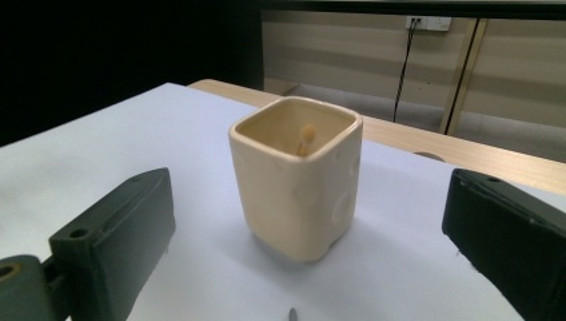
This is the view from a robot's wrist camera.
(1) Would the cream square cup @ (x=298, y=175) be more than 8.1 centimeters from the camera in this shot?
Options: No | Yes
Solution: Yes
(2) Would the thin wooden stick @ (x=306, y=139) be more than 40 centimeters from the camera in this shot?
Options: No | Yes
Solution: No
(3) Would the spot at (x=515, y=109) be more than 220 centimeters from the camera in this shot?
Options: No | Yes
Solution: No
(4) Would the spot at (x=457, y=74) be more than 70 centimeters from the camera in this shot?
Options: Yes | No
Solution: Yes
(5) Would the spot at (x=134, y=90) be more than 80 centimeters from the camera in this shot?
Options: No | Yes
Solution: Yes
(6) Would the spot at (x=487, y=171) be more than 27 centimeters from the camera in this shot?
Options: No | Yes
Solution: Yes
